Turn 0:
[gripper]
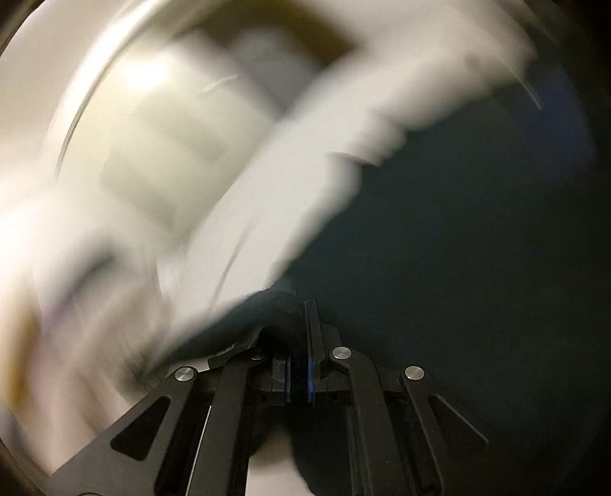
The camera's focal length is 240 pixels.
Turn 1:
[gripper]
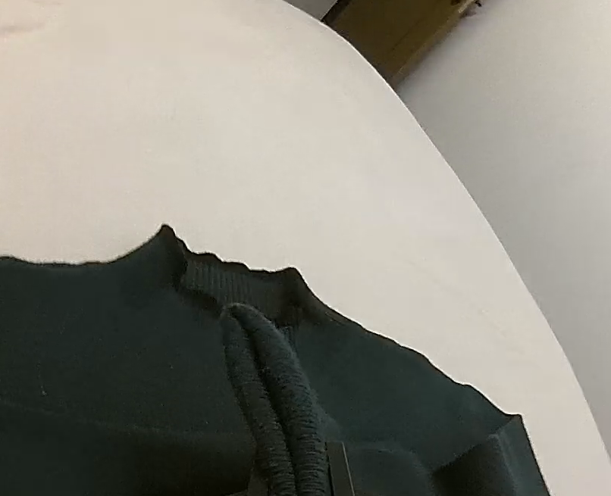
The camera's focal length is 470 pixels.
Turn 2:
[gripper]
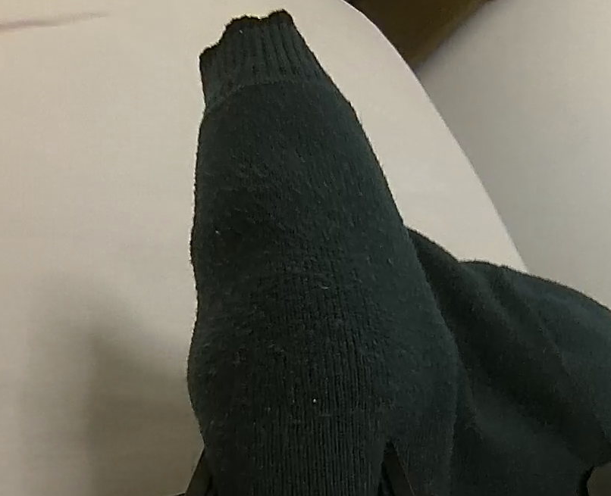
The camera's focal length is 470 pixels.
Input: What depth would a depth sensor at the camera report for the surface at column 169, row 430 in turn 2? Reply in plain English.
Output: I'd estimate 20.3 cm.
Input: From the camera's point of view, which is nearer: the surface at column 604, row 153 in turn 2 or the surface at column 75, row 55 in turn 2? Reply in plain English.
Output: The surface at column 75, row 55 in turn 2 is the nearer one.
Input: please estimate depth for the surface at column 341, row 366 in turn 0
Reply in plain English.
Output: It's 7.6 cm away.
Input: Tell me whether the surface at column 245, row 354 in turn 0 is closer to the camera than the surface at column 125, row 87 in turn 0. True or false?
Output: True
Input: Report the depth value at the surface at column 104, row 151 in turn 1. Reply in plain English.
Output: Looks like 29.8 cm.
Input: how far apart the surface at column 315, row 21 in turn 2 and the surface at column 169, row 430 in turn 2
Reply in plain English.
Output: 82.8 cm
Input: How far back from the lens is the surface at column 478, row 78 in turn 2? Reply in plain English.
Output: I'd estimate 191.0 cm.
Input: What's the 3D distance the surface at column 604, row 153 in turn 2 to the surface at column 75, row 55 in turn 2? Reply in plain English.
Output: Roughly 156.8 cm in a straight line.
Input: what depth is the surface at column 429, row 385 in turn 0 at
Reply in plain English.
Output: Approximately 6.1 cm.
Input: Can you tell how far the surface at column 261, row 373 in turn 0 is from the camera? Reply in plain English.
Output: Somewhere near 7.7 cm.
